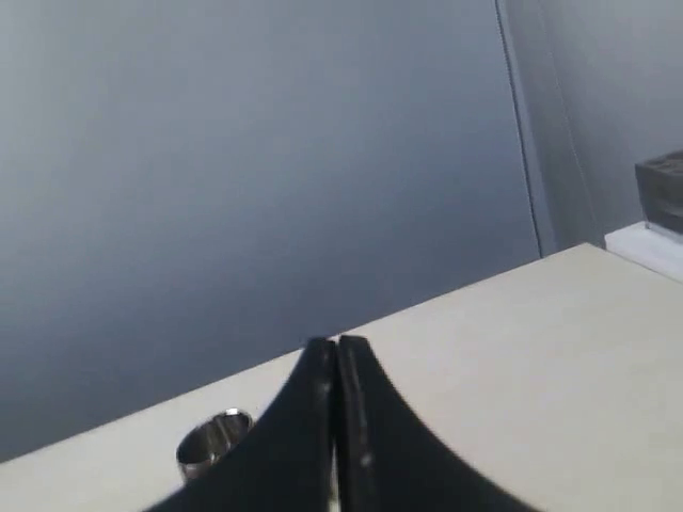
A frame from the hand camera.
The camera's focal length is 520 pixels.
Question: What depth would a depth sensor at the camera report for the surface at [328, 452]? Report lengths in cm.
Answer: Around 7.4 centimetres.

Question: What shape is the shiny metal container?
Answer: It is roughly cylindrical with a round, open top.

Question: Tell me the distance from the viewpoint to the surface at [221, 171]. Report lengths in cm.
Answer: About 85.2 centimetres from the camera.

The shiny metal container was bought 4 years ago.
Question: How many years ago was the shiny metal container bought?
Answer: It was bought 4 years ago.

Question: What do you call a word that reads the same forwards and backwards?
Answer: A palindrome

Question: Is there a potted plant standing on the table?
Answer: No, there is no potted plant on the table.

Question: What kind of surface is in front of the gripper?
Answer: It is a plain, pale, flat tabletop.

